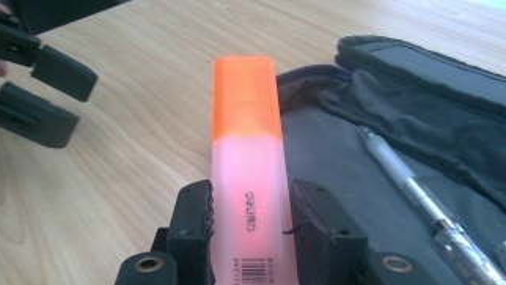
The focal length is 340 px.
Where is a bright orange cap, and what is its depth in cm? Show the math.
Position in the image: (247, 115)
Edges: (215, 98), (277, 97)
Span in the image = sqrt((277 - 215)^2 + (98 - 97)^2) = 62 px
Real span ≈ 2.2 cm
Depth = focal length * real span / span in the image = 340 * 2.2 / 62 = 12.1 cm
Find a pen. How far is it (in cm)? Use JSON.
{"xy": [478, 271], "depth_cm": 17.0}
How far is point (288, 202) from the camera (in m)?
0.094
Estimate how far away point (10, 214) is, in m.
0.221
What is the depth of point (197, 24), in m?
0.374
